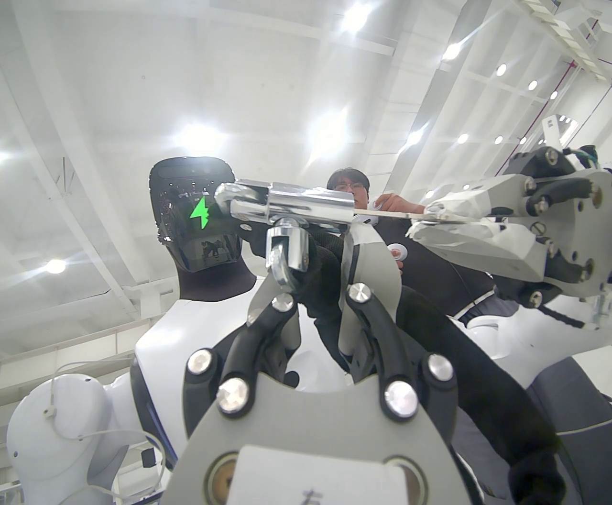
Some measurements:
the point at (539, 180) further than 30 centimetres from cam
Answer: No.
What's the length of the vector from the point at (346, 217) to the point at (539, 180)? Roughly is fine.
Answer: 10 centimetres.
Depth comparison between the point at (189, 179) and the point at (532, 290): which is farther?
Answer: The point at (189, 179).
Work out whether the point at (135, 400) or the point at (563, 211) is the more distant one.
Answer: The point at (135, 400).
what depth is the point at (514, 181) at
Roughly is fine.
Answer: 10 centimetres.
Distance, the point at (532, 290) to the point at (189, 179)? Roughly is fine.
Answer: 46 centimetres.
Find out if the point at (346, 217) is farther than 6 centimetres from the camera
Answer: Yes.
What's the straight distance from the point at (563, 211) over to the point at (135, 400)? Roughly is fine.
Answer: 44 centimetres.
